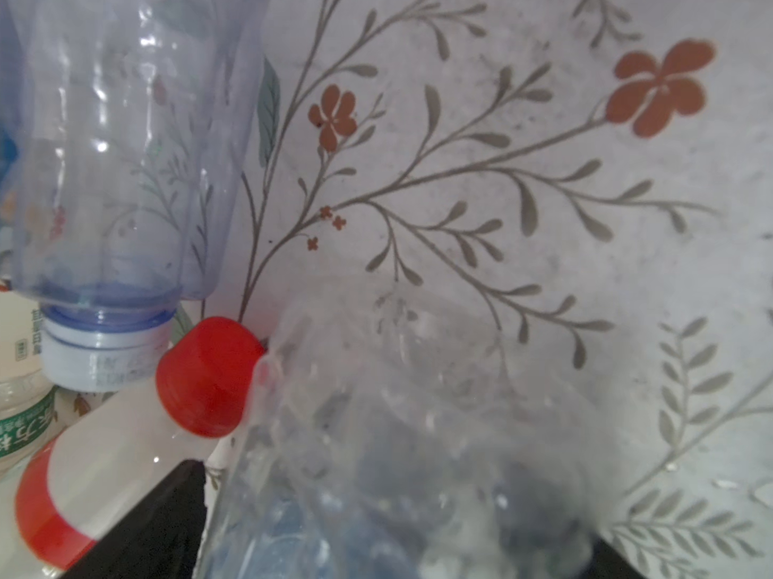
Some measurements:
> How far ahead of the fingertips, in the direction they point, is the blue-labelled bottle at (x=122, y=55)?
0.024 m
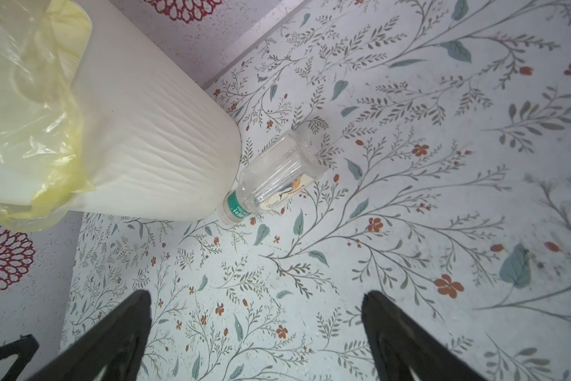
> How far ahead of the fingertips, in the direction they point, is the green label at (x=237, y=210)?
0.199 m
